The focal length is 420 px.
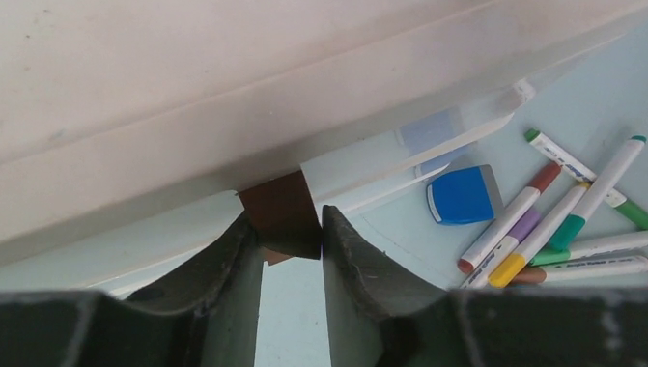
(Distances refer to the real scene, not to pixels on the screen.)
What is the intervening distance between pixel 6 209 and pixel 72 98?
0.032 m

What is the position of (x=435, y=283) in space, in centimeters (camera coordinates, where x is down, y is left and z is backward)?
(7.8, -8.7, -33.6)

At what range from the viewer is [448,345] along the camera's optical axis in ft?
0.121

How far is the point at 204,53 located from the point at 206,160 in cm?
3.2

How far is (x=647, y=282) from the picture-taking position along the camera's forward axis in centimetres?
35.4

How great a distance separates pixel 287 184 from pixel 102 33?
0.218 feet

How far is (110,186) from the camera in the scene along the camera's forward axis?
0.293 ft

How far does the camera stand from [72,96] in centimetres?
10.0

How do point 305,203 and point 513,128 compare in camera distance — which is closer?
point 305,203

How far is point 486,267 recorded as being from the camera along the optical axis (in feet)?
1.092

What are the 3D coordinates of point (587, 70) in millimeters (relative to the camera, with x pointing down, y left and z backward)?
(-105, -242, -393)

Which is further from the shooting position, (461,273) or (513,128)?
(513,128)

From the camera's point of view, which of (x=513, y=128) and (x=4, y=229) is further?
(x=513, y=128)

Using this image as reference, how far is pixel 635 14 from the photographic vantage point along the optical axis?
113 mm

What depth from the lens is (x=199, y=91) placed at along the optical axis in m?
0.103

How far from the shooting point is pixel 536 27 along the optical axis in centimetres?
10.5

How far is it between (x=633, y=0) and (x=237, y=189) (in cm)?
11.5

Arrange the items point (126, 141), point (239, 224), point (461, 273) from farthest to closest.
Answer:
point (461, 273) > point (239, 224) > point (126, 141)

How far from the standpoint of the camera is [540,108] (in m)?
0.378

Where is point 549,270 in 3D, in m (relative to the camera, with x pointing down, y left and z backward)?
(0.068, -0.175, -0.337)

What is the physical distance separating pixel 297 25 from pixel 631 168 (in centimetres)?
38.1

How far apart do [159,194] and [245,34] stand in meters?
0.048

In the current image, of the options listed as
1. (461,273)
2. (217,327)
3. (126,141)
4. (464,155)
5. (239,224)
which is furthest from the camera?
(464,155)
